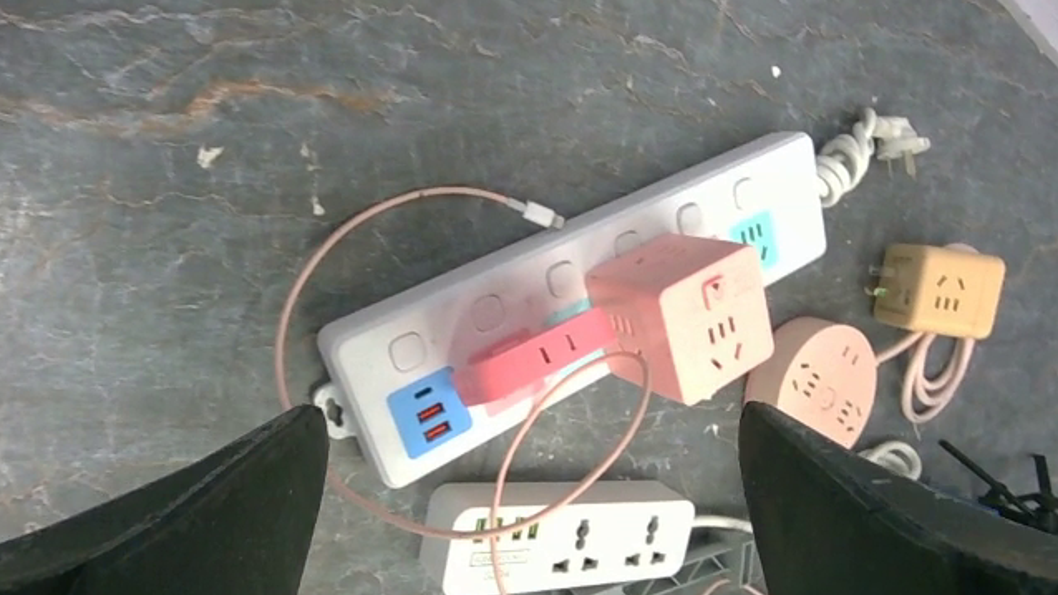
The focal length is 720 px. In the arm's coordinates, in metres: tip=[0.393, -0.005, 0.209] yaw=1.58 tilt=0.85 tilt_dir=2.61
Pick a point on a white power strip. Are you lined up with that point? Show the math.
White power strip: pixel (612, 541)
Where the gripper would land if it went straight down: (307, 300)
Offset right in the picture ≈ 0.151 m
Offset up in the picture ≈ -0.143 m
Picture right, in the arm's axes = (cos(yaw), sin(yaw)) = (cos(1.58), sin(1.58)) = (-0.009, 1.000)
Picture up, in the arm's axes = (-sin(yaw), cos(yaw)) = (-1.000, -0.009)
Move = offset right × picture right + offset up × picture up = 0.151 × (-0.009, 1.000) + (-0.143) × (-1.000, -0.009) = (0.142, 0.152) m
Target = tip + move = (0.393, -0.005) + (0.142, 0.152) = (0.535, 0.147) m
Length of the move = √(0.142² + 0.152²) = 0.208 m
Lined up (within 0.02 m)? 0.208 ≥ 0.02, so no
